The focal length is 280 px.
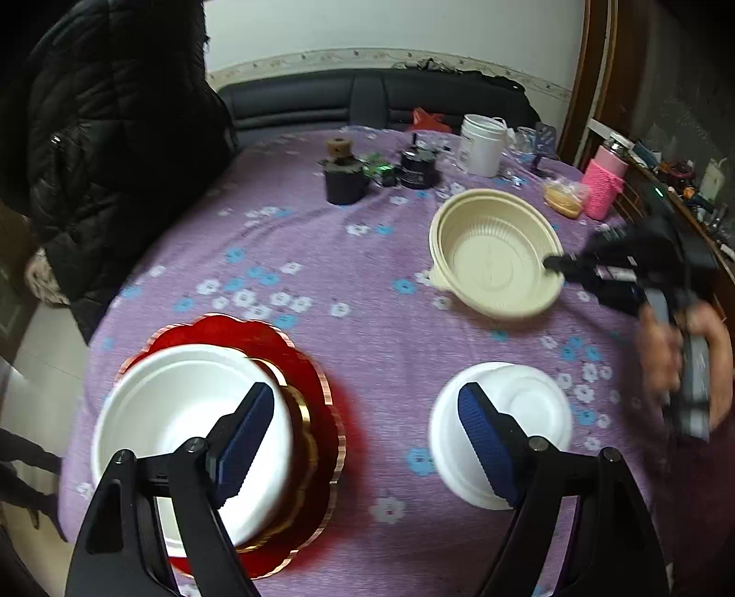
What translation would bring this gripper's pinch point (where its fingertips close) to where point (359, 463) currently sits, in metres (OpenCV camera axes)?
(-0.005, 0.080, 0.058)

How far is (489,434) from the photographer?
3.27 inches

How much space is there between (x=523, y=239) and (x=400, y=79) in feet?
4.39

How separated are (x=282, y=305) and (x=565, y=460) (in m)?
0.27

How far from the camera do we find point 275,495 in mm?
117

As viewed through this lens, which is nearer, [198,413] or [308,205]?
[198,413]

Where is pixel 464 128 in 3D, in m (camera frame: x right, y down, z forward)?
(0.178, -0.329, 0.415)

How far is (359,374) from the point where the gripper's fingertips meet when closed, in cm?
10.6

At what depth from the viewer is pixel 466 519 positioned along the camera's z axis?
0.518 ft

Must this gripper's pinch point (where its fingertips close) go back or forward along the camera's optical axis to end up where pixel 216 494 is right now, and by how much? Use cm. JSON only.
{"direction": "back", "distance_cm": 7.2}

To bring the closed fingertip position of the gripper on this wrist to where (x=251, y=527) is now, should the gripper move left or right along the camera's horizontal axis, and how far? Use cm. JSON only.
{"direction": "left", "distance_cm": 5.9}

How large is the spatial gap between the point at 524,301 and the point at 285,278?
0.25 meters

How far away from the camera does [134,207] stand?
265 millimetres

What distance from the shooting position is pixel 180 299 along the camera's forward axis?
273 millimetres

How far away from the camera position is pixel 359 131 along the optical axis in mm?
574

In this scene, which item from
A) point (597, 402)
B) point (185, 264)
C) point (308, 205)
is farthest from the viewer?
point (308, 205)

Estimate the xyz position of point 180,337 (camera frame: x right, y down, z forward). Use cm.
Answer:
(-15.7, 2.4, 20.1)

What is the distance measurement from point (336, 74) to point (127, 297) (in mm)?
1450

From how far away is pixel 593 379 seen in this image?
22.3cm

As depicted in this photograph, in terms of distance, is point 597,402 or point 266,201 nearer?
point 597,402

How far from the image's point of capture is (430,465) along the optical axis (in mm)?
187

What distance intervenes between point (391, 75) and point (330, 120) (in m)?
0.40

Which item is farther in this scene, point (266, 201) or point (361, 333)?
point (266, 201)

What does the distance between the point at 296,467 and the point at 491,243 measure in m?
0.27

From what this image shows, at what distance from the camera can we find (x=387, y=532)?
15.5cm

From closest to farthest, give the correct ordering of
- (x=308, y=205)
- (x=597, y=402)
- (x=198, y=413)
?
(x=198, y=413) → (x=597, y=402) → (x=308, y=205)

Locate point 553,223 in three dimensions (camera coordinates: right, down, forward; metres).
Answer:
(0.313, -0.144, 0.381)
